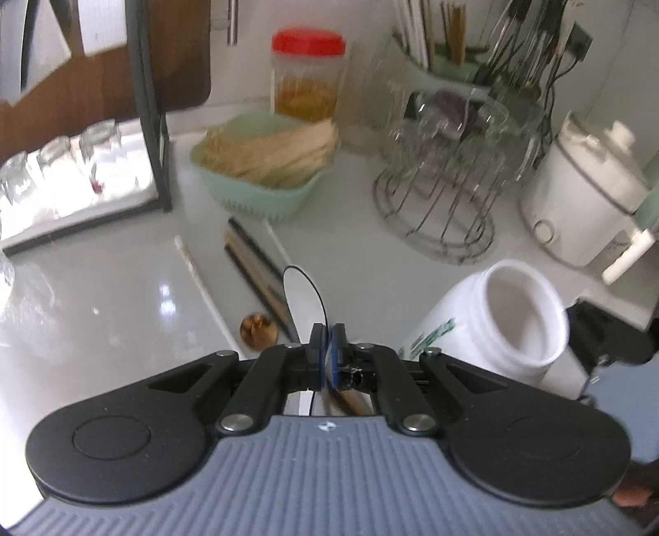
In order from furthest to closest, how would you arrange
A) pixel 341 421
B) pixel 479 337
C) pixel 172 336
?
pixel 172 336 > pixel 479 337 > pixel 341 421

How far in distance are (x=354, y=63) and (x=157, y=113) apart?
255mm

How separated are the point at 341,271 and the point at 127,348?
213 millimetres

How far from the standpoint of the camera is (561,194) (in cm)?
32.8

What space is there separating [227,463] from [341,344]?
0.225ft

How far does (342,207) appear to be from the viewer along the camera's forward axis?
358mm

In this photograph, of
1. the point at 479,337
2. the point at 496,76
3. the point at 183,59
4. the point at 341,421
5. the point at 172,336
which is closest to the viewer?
the point at 341,421

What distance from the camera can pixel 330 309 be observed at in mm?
274

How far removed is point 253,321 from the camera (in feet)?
0.802

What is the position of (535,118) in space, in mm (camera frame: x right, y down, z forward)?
(296, -202, 337)

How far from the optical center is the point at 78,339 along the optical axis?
0.206 meters

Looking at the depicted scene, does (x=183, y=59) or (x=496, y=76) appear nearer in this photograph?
(x=183, y=59)

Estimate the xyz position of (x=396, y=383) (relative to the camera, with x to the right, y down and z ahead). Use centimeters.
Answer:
(1.8, 3.3, 7.6)

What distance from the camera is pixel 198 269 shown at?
0.276 metres

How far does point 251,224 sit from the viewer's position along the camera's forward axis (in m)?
0.318

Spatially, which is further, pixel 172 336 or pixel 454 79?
pixel 454 79

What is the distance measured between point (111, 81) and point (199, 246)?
0.222 m

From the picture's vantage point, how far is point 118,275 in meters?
0.255

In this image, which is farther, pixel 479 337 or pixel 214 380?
pixel 479 337

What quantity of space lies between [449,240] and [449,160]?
0.334ft

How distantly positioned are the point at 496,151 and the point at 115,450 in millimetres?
434

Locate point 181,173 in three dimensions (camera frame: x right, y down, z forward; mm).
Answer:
(-189, -111, 355)

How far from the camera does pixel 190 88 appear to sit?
0.291 m
